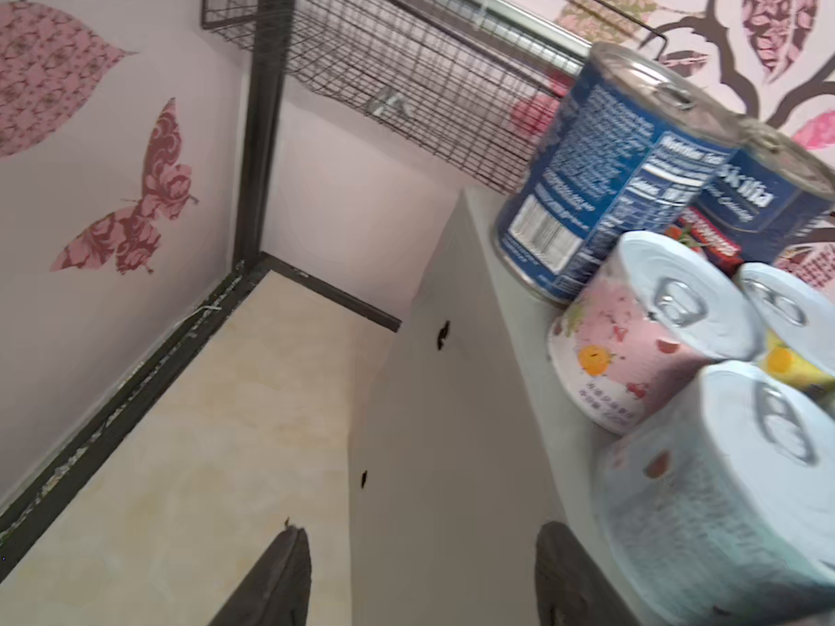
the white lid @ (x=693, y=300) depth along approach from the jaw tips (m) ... 0.12
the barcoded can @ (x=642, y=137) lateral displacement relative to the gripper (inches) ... right: 4
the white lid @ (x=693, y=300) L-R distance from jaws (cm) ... right: 12
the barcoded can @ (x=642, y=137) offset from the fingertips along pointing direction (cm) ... 15
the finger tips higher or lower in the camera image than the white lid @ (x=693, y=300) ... lower
